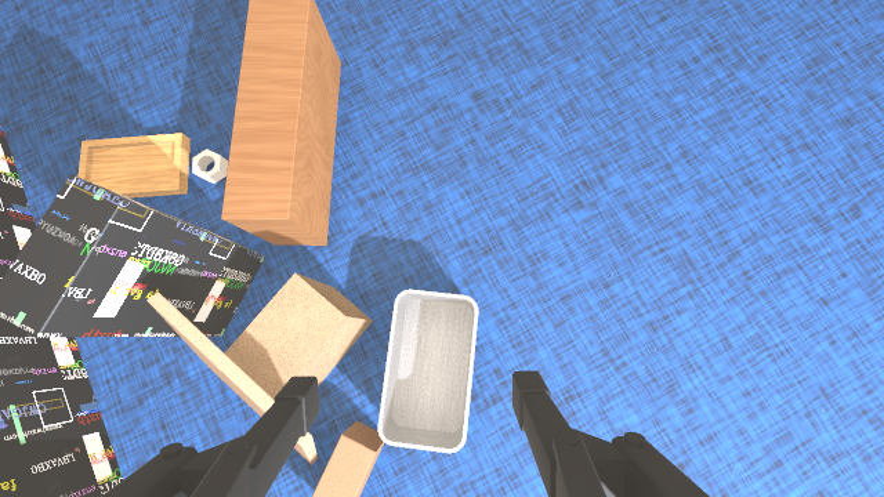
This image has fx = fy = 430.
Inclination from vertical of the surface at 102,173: 90 degrees
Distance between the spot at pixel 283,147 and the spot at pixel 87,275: 179 mm
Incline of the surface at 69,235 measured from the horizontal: 0 degrees
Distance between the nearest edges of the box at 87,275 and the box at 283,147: 17 mm
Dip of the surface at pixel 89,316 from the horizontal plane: 90 degrees
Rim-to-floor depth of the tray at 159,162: 8 mm
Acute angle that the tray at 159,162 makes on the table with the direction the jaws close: 2 degrees
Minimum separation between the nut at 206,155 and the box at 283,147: 66 mm
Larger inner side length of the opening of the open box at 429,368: 133 mm
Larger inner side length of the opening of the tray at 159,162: 105 mm
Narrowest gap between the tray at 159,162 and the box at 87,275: 85 mm
